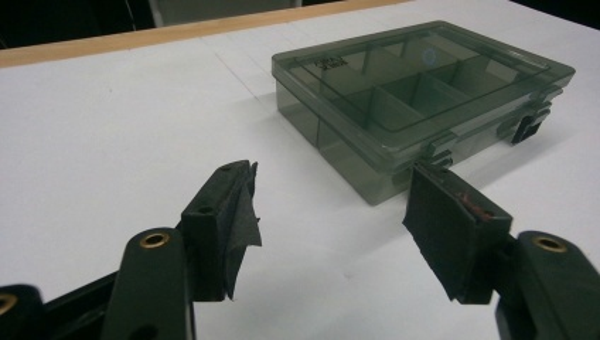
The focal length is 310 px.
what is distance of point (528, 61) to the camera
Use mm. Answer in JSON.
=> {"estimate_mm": 249}
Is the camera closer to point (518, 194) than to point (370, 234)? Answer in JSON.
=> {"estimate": false}
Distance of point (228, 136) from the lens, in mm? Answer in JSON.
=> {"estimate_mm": 238}
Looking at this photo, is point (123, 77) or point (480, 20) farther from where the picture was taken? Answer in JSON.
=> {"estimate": "point (480, 20)"}
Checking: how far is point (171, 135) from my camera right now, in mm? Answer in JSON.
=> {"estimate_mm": 235}
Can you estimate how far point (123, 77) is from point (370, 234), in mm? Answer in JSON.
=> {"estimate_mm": 272}
